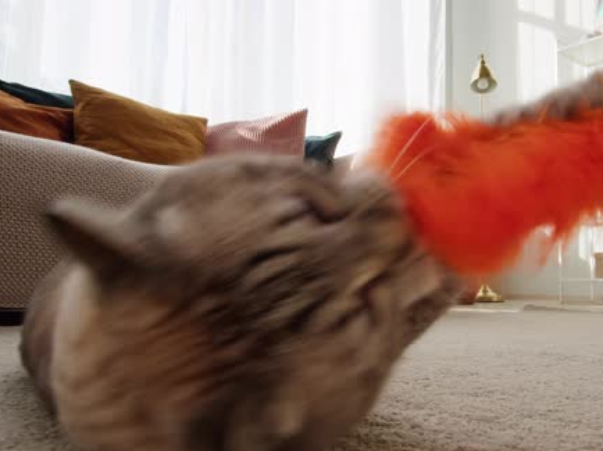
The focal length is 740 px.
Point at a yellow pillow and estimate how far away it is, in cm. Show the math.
Position in the image: (135, 128)
Edge pixels: (74, 110), (204, 147)
Size in pixels = sqrt((204 - 74)^2 + (147 - 110)^2) = 135 px
True size ≈ 45.6 cm
Depth = focal length * true size / size in pixels = 740 * 45.6 / 135 = 250.0 cm
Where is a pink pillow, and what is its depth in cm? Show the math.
Position in the image: (260, 135)
Edge pixels: (207, 140), (304, 131)
Size in pixels = sqrt((304 - 207)^2 + (140 - 131)^2) = 97 px
True size ≈ 36.6 cm
Depth = focal length * true size / size in pixels = 740 * 36.6 / 97 = 279.2 cm
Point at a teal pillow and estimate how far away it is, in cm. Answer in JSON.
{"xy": [35, 95], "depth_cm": 255.1}
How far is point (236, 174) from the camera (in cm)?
85.2
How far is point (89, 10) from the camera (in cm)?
297.8
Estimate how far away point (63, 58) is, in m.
2.923
